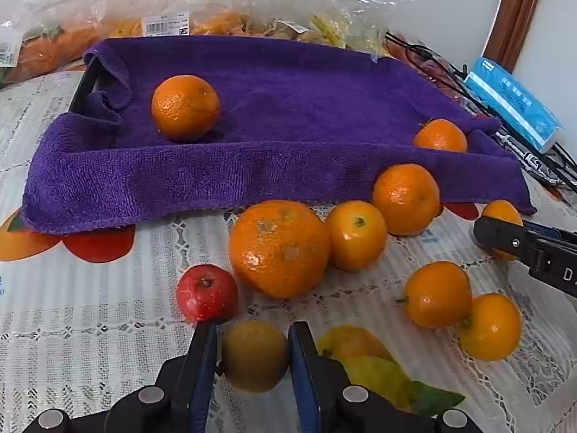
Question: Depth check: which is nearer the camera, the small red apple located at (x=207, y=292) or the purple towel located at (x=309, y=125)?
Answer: the small red apple

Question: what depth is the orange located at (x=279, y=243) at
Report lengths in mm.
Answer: 126 mm

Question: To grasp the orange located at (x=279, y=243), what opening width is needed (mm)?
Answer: 41 mm

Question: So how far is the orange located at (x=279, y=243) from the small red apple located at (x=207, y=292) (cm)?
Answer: 3.3 cm

